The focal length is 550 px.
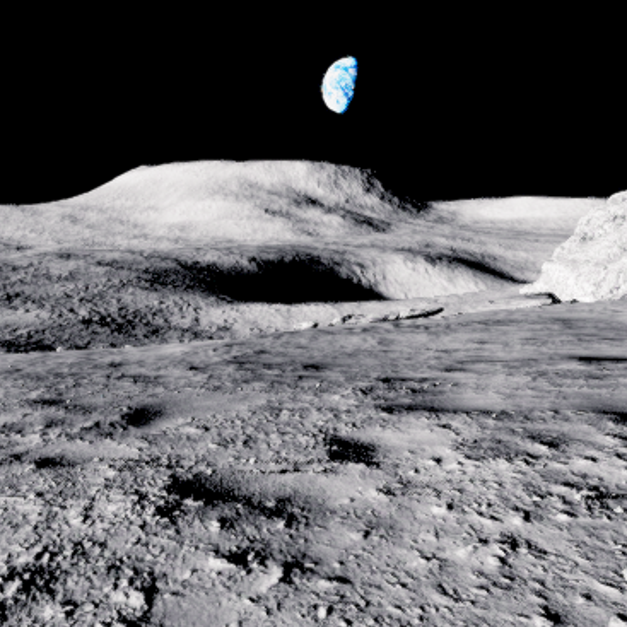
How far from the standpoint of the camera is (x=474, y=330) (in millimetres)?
14052

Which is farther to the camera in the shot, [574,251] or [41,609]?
[574,251]

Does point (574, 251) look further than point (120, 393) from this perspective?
Yes

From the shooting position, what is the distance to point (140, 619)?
175 cm

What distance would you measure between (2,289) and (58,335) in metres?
31.7

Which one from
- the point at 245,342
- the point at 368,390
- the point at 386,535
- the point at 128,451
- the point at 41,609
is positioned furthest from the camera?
the point at 245,342

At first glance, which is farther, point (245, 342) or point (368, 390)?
point (245, 342)

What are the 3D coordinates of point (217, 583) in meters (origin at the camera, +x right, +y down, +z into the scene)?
(-0.36, 1.02, 1.95)

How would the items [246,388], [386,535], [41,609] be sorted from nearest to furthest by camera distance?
[41,609]
[386,535]
[246,388]

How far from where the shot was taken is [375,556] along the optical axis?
82.1 inches

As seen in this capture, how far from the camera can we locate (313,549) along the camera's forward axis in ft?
7.14

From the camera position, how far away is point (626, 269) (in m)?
22.8

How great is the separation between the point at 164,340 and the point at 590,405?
49.5 metres

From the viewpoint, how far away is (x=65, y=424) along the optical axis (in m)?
4.92

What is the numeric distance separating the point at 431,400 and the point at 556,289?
22734 mm

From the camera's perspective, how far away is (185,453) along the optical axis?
369cm

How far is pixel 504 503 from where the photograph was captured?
2475 millimetres

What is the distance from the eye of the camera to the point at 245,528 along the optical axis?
7.94 ft

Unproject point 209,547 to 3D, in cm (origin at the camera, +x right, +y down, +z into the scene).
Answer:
(-44, 101, 225)

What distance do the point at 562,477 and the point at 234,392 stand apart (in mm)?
4148

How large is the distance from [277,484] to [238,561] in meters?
0.87

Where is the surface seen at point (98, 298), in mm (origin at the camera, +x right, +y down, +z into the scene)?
(-27708, -1360, 73152)

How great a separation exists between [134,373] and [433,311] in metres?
16.1
